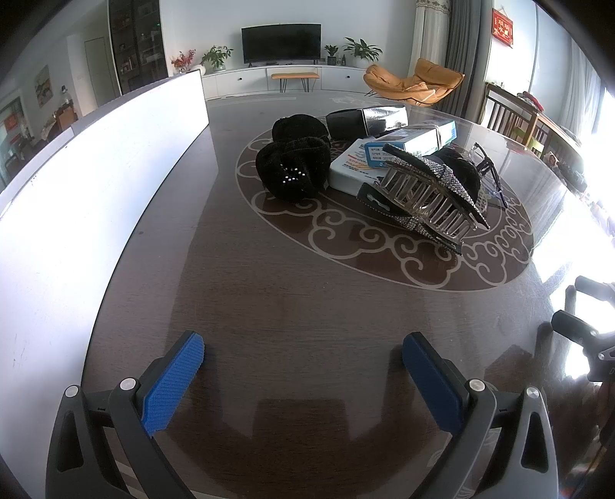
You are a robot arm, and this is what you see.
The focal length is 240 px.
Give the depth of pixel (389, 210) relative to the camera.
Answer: It's 141 millimeters away.
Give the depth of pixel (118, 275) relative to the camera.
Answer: It's 125 millimeters away.
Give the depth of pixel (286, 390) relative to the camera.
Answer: It's 92 millimeters away.
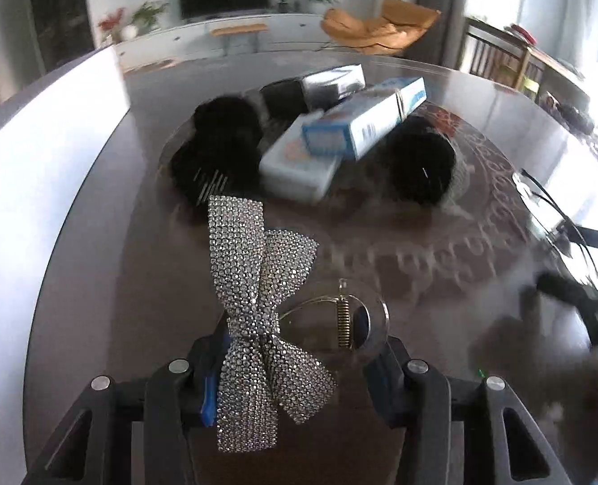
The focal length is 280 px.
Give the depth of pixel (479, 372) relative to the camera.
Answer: It's 111 millimeters away.
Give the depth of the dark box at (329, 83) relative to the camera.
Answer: It's 230 millimeters away.
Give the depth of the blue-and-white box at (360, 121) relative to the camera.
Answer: It's 161 millimeters away.
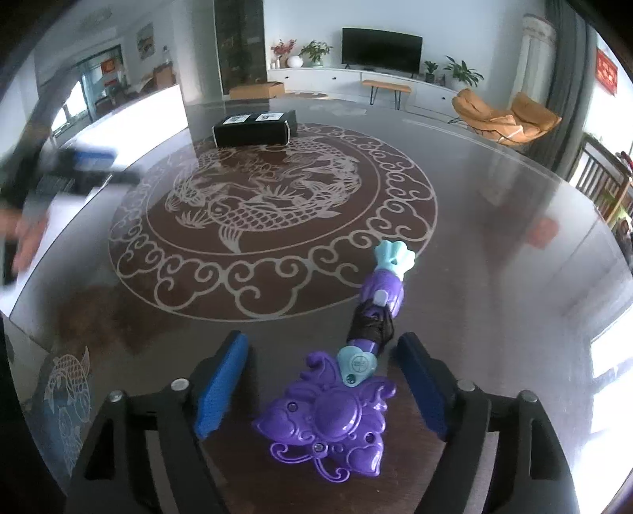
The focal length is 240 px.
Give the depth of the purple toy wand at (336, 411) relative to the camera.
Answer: It's 75 millimeters away.
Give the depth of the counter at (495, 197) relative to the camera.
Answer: It's 204 millimeters away.
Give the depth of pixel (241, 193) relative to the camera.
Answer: It's 195 millimeters away.
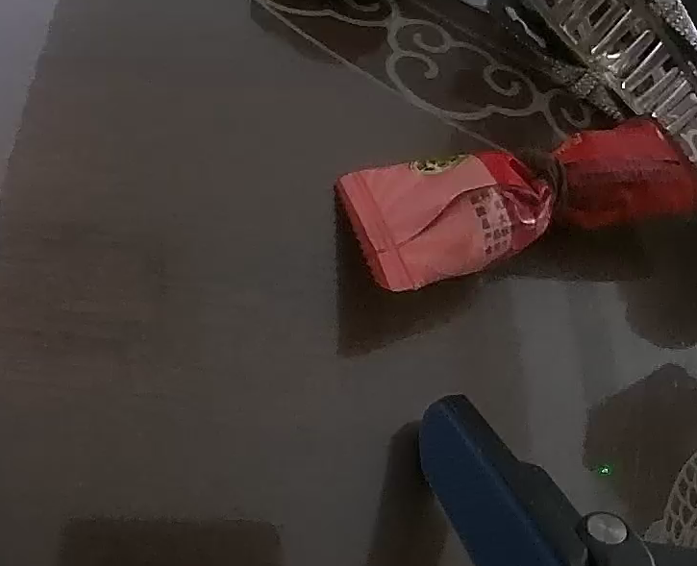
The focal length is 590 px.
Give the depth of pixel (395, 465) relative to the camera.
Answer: It's 110 millimeters away.
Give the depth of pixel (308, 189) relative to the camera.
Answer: It's 135 millimeters away.
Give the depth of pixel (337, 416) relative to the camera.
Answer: It's 111 millimeters away.
